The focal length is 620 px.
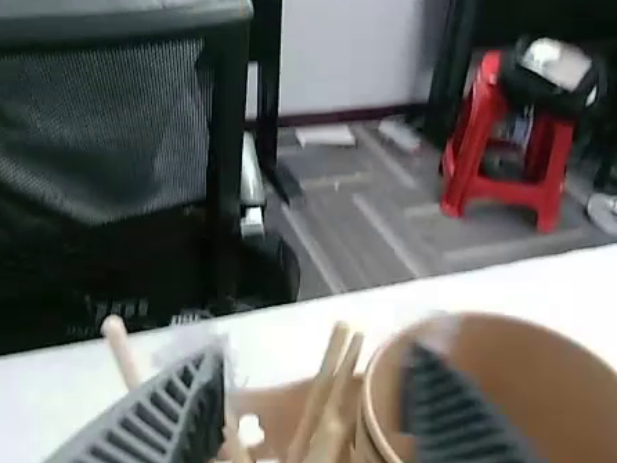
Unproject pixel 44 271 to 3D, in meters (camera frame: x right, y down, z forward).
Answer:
(-0.294, 0.045, 0.678)

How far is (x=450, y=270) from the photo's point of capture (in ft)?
5.353

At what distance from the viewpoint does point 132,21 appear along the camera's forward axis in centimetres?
50.8

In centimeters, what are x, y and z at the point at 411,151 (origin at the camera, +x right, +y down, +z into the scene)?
(35.1, -27.4, 217.3)

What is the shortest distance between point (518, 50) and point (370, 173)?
0.585m

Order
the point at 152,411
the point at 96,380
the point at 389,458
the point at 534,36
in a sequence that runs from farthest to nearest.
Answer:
the point at 534,36 > the point at 96,380 > the point at 389,458 > the point at 152,411

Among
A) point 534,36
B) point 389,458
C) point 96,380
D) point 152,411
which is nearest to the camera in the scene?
point 152,411

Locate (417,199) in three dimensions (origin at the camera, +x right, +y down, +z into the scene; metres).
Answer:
(0.325, -0.095, 1.909)

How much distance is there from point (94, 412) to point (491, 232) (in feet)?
5.071

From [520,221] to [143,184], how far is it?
4.611ft

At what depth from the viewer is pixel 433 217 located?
1826 mm

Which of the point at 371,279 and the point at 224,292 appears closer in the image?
the point at 224,292

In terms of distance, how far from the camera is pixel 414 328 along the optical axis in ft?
0.660

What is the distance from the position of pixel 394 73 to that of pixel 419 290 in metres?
1.868

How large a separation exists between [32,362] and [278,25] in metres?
1.344

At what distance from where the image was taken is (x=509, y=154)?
1873 mm

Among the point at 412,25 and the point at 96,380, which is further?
the point at 412,25

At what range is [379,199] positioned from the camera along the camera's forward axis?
6.224ft

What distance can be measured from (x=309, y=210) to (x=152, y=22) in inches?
52.08

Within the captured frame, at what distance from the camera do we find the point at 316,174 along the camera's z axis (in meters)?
2.002

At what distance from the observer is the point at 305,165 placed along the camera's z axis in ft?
6.720

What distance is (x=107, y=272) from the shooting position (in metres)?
0.699

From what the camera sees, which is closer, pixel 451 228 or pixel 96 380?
pixel 96 380
